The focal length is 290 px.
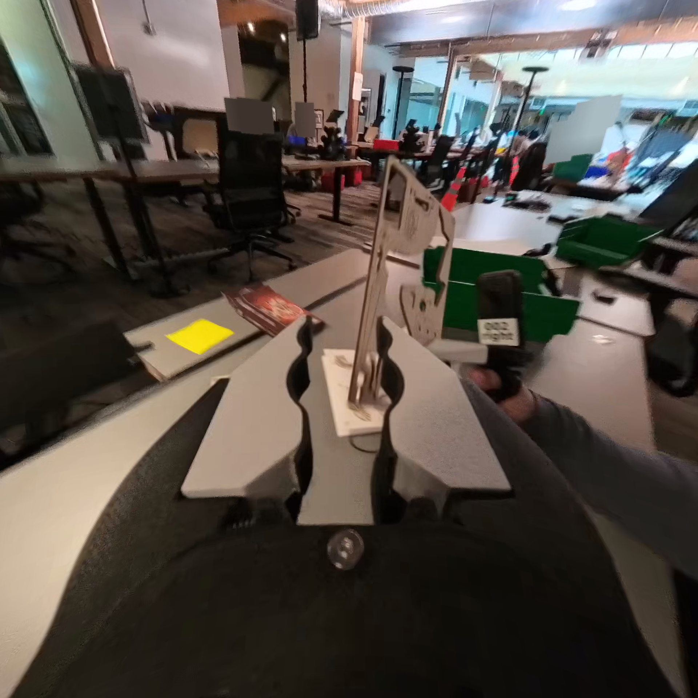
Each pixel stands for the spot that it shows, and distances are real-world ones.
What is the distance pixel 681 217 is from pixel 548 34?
5477mm

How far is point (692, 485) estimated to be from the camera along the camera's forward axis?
0.27 metres

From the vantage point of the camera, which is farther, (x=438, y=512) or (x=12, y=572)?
(x=12, y=572)

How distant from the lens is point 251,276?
229.2cm

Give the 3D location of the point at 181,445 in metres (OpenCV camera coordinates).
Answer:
(-0.041, 0.024, 0.072)

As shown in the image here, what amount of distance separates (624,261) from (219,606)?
4.021 ft

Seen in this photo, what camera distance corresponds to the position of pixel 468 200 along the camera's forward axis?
16.065 feet

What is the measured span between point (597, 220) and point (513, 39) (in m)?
6.33

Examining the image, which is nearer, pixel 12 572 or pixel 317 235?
pixel 12 572

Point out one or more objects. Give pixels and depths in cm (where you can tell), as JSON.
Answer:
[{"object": "red booklet", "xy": [272, 308], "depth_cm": 57.6}, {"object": "thin wooden parts sheet", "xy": [377, 287], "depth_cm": 32.9}, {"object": "white printed sheet", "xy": [341, 400], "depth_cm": 42.0}, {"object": "grey table", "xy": [585, 377], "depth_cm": 50.2}, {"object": "green bin", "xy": [529, 306]}]

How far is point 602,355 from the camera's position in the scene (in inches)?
22.03

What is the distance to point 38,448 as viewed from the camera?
345 mm

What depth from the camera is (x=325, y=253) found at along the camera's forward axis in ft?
9.25

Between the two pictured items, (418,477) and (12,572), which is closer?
(418,477)

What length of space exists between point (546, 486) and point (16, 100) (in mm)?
7030

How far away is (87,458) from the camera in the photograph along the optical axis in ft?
1.07

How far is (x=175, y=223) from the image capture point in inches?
128.19

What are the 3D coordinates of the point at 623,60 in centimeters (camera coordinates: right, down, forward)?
(407.2, -428.3, 434.8)
